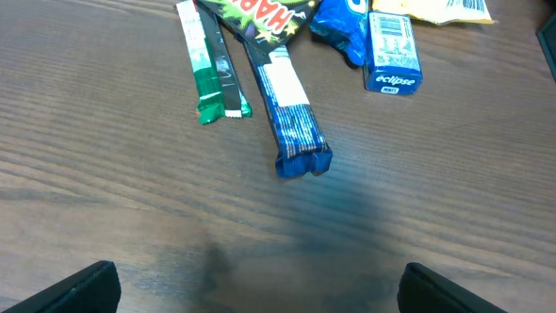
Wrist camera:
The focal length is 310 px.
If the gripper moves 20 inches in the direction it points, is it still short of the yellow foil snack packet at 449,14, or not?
No.
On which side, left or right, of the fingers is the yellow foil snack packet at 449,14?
right
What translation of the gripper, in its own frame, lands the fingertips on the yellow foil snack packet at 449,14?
7.0 inches right, 3.1 inches up, 9.5 inches forward.
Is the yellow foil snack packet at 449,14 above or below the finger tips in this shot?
Above.
